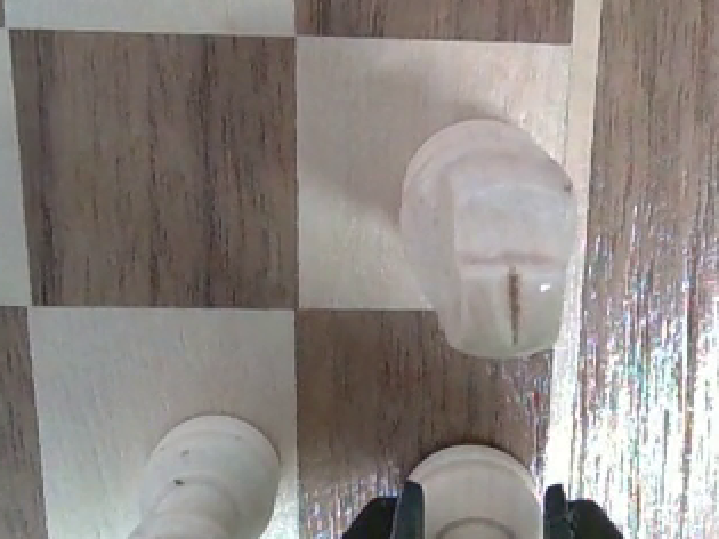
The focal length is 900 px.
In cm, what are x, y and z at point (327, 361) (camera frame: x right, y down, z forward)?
(-0.3, 1.1, 10.7)

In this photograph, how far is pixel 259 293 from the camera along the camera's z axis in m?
0.105

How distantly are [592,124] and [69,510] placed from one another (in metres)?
0.077

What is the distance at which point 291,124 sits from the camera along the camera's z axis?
0.099 meters

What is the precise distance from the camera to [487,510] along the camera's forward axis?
3.94 inches

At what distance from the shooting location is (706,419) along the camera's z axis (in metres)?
0.107

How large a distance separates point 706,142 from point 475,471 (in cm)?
4.6

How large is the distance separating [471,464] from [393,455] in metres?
0.010

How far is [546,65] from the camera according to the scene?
0.096 meters

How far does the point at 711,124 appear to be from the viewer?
0.318 feet

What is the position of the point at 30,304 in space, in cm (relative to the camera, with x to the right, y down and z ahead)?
(-3.6, 0.4, 10.6)

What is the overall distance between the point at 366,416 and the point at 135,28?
51mm

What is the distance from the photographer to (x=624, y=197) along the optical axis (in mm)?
100

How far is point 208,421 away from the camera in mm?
108

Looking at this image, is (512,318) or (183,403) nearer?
(512,318)

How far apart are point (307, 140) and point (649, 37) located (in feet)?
0.129

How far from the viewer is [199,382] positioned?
0.354 ft

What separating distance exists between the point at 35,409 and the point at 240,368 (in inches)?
0.95

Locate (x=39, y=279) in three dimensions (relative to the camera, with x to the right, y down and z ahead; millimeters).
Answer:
(-35, 1, 105)

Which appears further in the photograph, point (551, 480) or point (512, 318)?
point (551, 480)

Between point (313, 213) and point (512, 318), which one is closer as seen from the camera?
point (512, 318)
